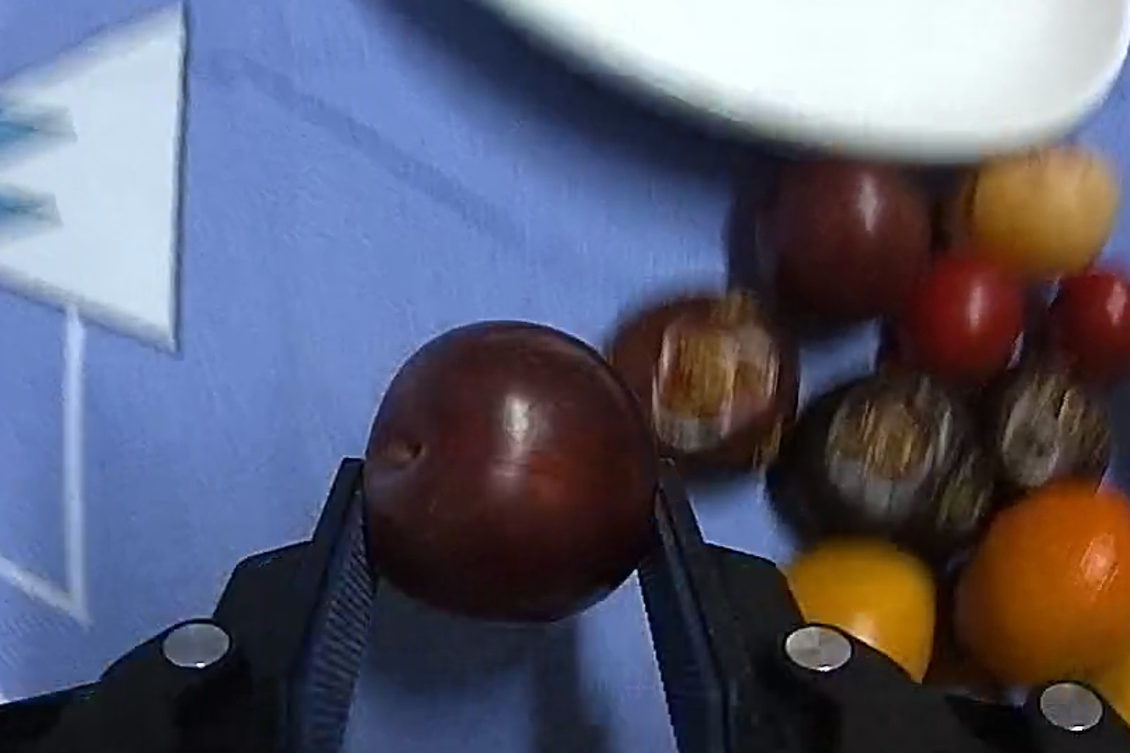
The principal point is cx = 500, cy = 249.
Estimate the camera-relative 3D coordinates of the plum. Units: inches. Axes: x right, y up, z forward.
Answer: (0.0, -0.9, 3.7)
